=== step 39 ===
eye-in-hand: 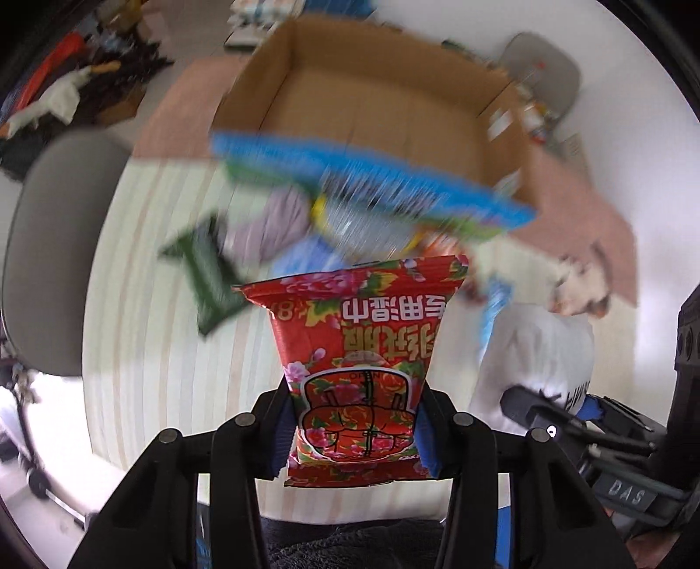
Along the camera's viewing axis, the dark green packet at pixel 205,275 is 9.8 inches out.
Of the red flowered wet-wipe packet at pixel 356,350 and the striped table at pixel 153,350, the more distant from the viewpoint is the striped table.
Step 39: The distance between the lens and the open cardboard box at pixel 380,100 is 12.3 inches.
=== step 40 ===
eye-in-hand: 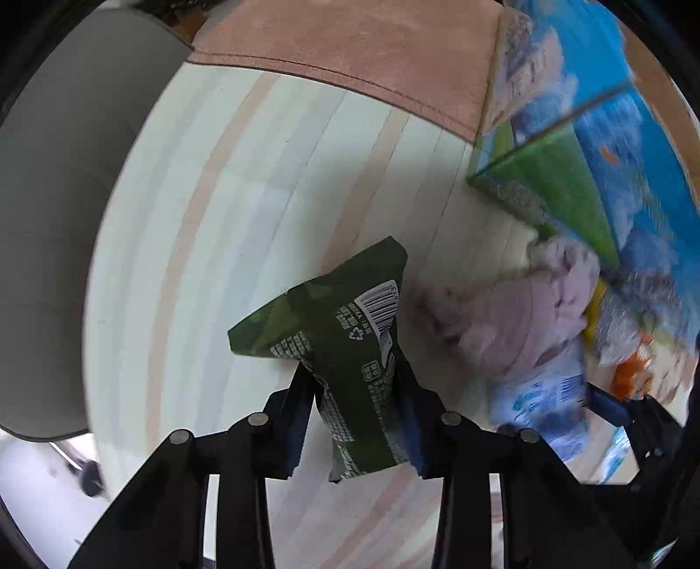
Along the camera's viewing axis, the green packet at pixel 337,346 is 3.6 inches out.
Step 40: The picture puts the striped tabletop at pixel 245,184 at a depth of 4.4 inches.
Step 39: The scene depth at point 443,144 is 12.6 inches.
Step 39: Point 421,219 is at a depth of 11.1 inches.
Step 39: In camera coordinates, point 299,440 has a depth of 3.9 inches.
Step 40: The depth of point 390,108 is 4.4 inches.
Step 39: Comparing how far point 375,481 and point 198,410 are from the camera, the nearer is point 375,481.
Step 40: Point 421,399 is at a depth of 3.3 inches.
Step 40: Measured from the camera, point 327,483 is 5.3 inches away.
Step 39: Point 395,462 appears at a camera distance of 4.0 inches.
